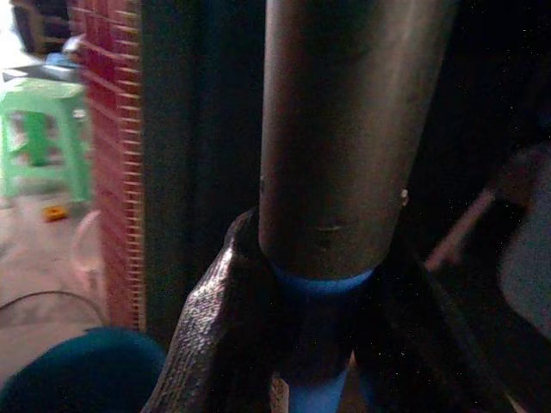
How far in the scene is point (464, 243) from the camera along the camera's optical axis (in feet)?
2.91

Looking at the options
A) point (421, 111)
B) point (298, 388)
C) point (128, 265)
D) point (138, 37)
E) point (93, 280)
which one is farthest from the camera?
point (93, 280)

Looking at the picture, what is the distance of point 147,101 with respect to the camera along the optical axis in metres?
0.57

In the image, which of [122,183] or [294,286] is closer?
[294,286]

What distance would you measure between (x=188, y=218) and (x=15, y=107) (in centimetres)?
97.0

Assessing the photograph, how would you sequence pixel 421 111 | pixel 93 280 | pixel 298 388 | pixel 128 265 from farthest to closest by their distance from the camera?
pixel 93 280 > pixel 128 265 > pixel 298 388 > pixel 421 111

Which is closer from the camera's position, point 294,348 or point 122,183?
point 294,348

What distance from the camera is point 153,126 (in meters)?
0.59

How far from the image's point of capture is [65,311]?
3.204 feet

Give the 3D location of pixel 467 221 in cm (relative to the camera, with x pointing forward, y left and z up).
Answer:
(88.0, -48.4, -4.3)

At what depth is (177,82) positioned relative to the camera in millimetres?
577

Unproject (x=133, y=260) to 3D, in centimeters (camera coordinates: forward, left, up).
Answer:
(73.1, 30.4, -11.8)

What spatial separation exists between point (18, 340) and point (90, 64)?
2.423ft

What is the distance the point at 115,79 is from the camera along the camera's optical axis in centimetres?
56.2

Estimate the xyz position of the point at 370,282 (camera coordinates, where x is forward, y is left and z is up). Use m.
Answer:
(0.067, -0.018, -0.015)

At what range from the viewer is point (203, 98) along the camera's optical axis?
1.977 feet

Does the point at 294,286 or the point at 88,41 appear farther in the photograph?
the point at 88,41

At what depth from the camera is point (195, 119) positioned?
0.62 m

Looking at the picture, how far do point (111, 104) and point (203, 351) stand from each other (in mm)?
636

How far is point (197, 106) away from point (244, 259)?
59.2 cm

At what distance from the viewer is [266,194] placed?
0.201 feet

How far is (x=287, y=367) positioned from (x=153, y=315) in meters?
0.87

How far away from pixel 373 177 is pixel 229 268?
0.03 m
